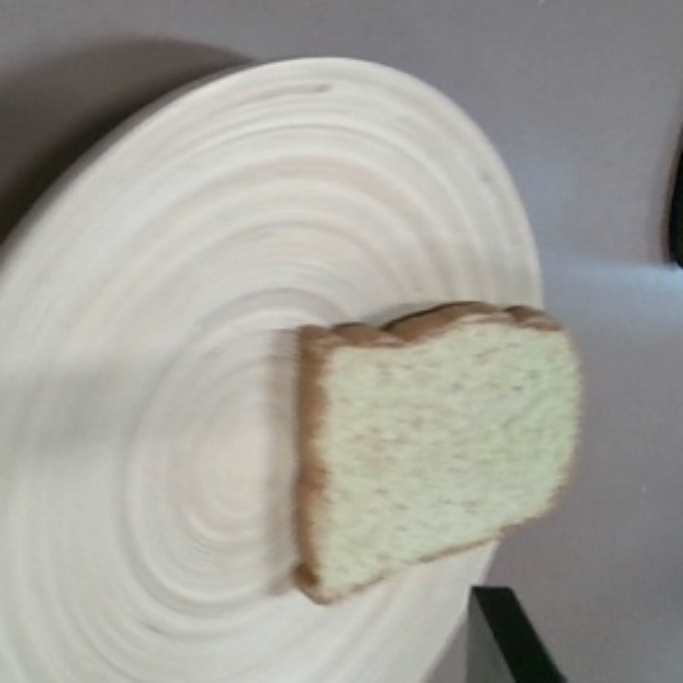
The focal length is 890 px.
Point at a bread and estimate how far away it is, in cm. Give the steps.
Position in the image: (440, 419)
Endpoints: (438, 309), (438, 555)
Apparent size = 555 - 309 = 246 px
Real size ~ 11.2 cm
Distance = focal length * real size / apparent size = 890 * 11.2 / 246 = 40.5 cm
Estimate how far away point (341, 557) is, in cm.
37.5
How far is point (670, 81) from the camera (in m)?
0.556
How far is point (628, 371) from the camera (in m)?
0.605
